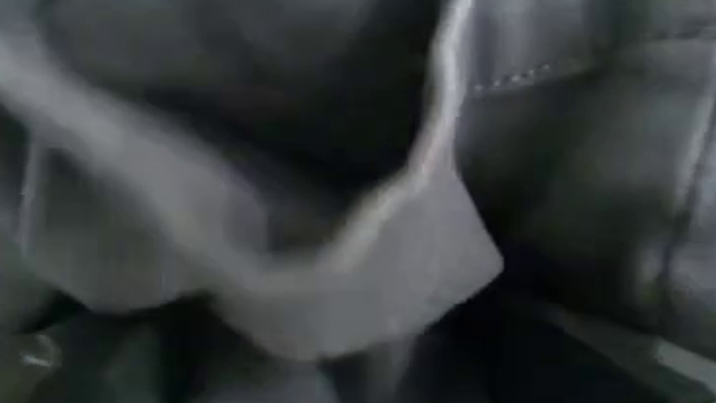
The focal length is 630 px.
<question>At what distance from the camera does the spot at (325, 32) appear?
[1] 76 millimeters
[2] 123 millimeters</question>
<answer>1</answer>
<question>What's the 3D distance the spot at (224, 61) to the spot at (179, 279)?
[1] 28 millimeters
[2] 18 millimeters</question>
<answer>1</answer>
<question>How far from the camera would you say the spot at (611, 73) is?
[1] 82 millimeters
[2] 232 millimeters
[3] 138 millimeters</question>
<answer>1</answer>
